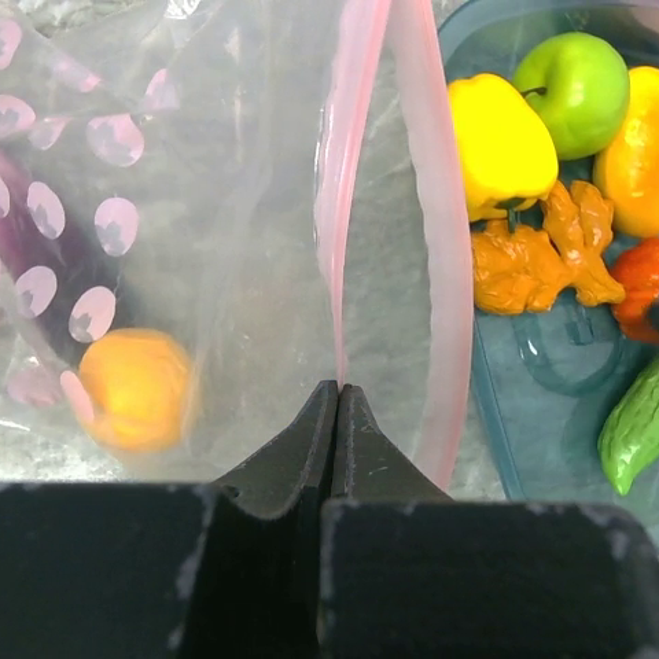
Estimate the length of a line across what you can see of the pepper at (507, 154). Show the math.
Actual size ≈ 8.4 cm
Endpoints: (494, 74), (516, 207)
Apparent size = sqrt((516 - 494)^2 + (207 - 74)^2) = 135 px
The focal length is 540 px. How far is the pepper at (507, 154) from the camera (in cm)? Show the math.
Distance = focal length * actual size / apparent size = 540 * 8.4 / 135 = 33.6 cm
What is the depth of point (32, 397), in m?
0.315
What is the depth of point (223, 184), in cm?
34.5
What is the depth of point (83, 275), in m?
0.318
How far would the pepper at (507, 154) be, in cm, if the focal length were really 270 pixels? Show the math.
Distance = focal length * actual size / apparent size = 270 * 8.4 / 135 = 16.8 cm
